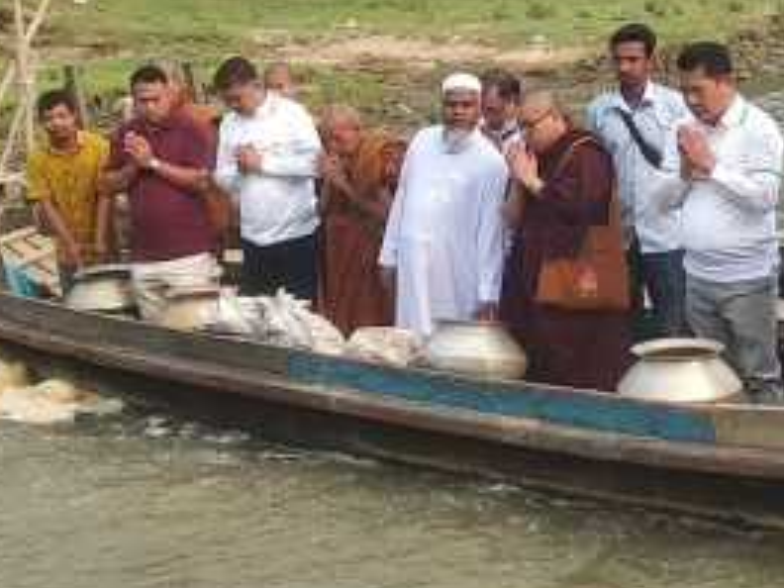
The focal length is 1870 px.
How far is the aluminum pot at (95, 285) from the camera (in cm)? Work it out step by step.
Endpoints: (63, 296), (133, 296)
Real size ≈ 33.2 cm
Size in pixels = 133 - 63 = 70 px
Depth = focal length · real size / size in pixels = 1870 · 33.2 / 70 = 886.9 cm
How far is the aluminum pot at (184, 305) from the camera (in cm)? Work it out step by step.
Endpoints: (158, 313), (217, 312)
Real size ≈ 26.5 cm
Size in pixels = √((217 - 158)² + (313 - 312)²) = 59 px
Depth = focal length · real size / size in pixels = 1870 · 26.5 / 59 = 839.9 cm
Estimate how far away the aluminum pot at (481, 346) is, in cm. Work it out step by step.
Endpoints: (422, 352), (526, 360)
Real size ≈ 40.6 cm
Size in pixels = √((526 - 422)² + (360 - 352)²) = 104 px
Depth = focal length · real size / size in pixels = 1870 · 40.6 / 104 = 730.0 cm
